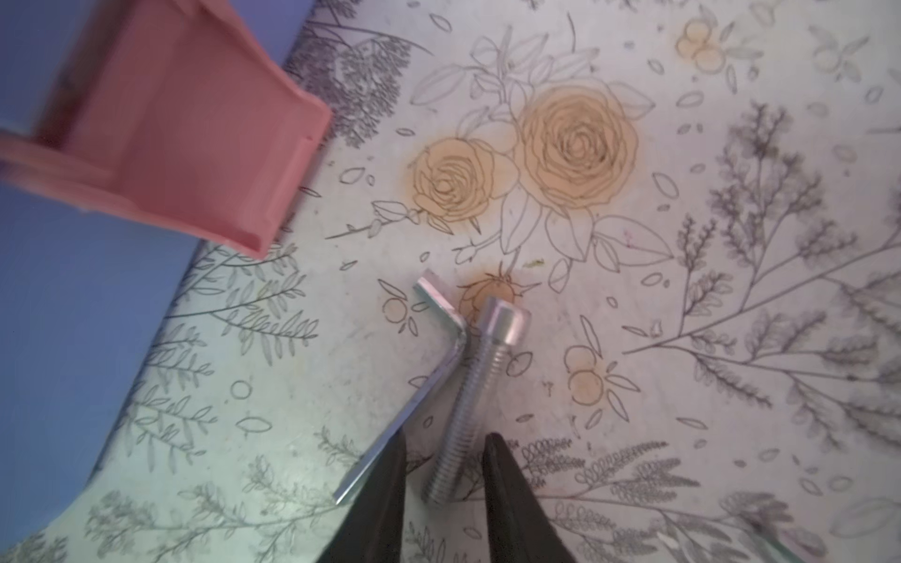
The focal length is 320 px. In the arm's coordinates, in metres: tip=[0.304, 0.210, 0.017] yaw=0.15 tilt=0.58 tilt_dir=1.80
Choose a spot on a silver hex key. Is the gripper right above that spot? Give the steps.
Silver hex key: pixel (420, 399)
Going straight down, the gripper lands at: (441, 451)
Error right in the picture ≈ -0.007 m
Error up in the picture ≈ 0.014 m
Picture right, in the arm's axes = (cos(yaw), sin(yaw)) = (cos(0.15), sin(0.15)) = (0.989, 0.149)
Picture up, in the arm's axes = (-sin(yaw), cos(yaw)) = (-0.149, 0.989)
Move = error right × picture right + error up × picture up = -0.007 × (0.989, 0.149) + 0.014 × (-0.149, 0.989) = (-0.009, 0.013) m
New position = tip + move = (0.304, 0.210) + (-0.009, 0.013) = (0.295, 0.223) m
Distance to move = √((-0.009)² + 0.013²) = 0.016 m
Lined up (within 0.02 m)? 0.016 < 0.02, so yes
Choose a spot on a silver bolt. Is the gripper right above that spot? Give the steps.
Silver bolt: pixel (475, 385)
Going straight down, the gripper lands at: (441, 451)
Error right in the picture ≈ 0.011 m
Error up in the picture ≈ 0.019 m
Picture right, in the arm's axes = (cos(yaw), sin(yaw)) = (cos(0.15), sin(0.15)) = (0.989, 0.149)
Picture up, in the arm's axes = (-sin(yaw), cos(yaw)) = (-0.149, 0.989)
Move = error right × picture right + error up × picture up = 0.011 × (0.989, 0.149) + 0.019 × (-0.149, 0.989) = (0.008, 0.020) m
New position = tip + move = (0.304, 0.210) + (0.008, 0.020) = (0.312, 0.230) m
Distance to move = √(0.008² + 0.020²) = 0.022 m
Lined up (within 0.02 m)? 0.022 ≥ 0.02, so no
